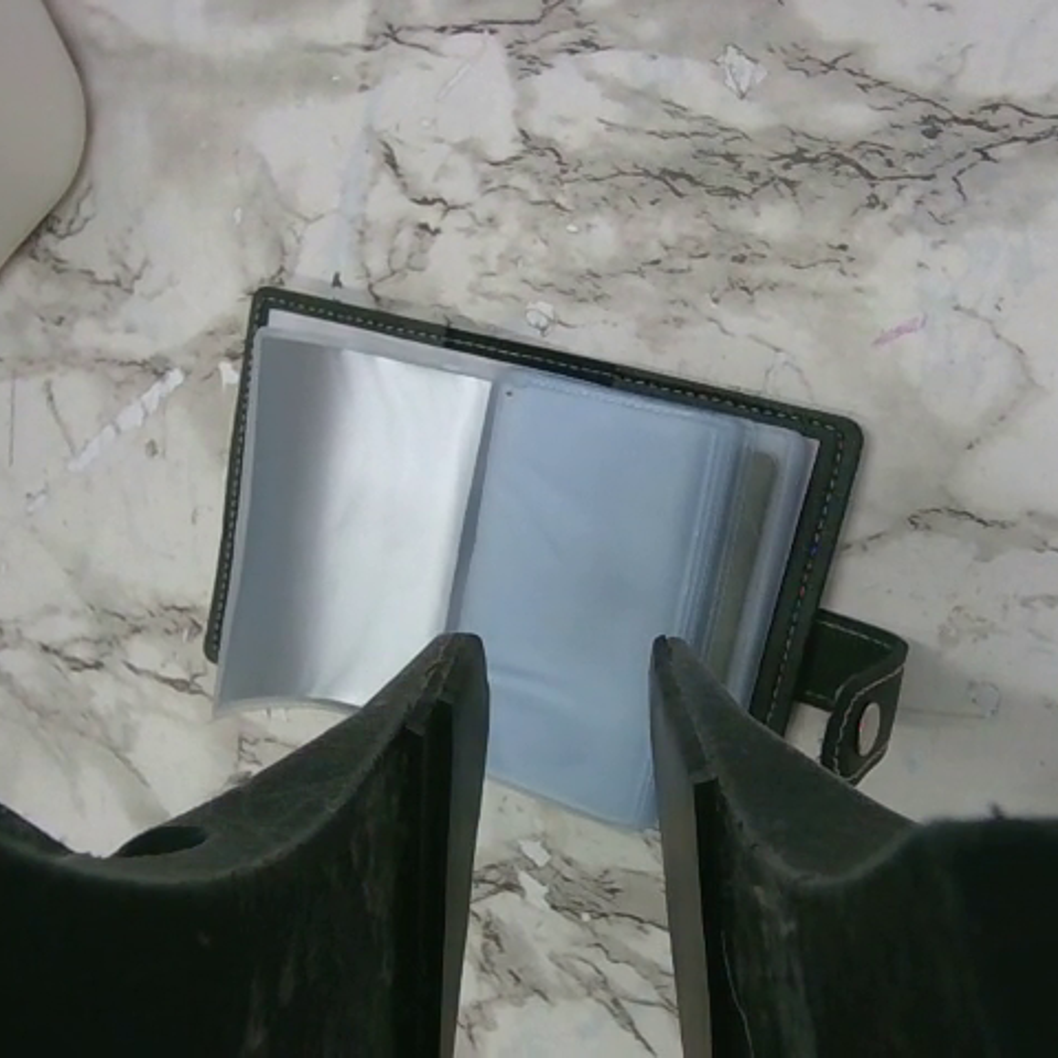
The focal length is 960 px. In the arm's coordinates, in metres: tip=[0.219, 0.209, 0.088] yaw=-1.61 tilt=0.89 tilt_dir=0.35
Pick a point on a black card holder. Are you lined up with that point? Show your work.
Black card holder: pixel (829, 649)
Where the gripper would land, going straight down: (692, 605)
Offset right in the image ≈ 0.026 m
Offset up in the image ≈ -0.010 m
Image right, in the arm's axes = (cos(yaw), sin(yaw)) = (cos(-1.61), sin(-1.61)) = (-0.039, -0.999)
Image up, in the arm's axes = (-sin(yaw), cos(yaw)) = (0.999, -0.039)
Move = offset right × image right + offset up × image up = 0.026 × (-0.039, -0.999) + (-0.010) × (0.999, -0.039) = (-0.011, -0.026) m
Target = tip + move = (0.219, 0.209) + (-0.011, -0.026) = (0.208, 0.183) m
Length of the move = √((-0.011)² + (-0.026)²) = 0.028 m
Lined up (within 0.02 m)? 0.028 ≥ 0.02, so no
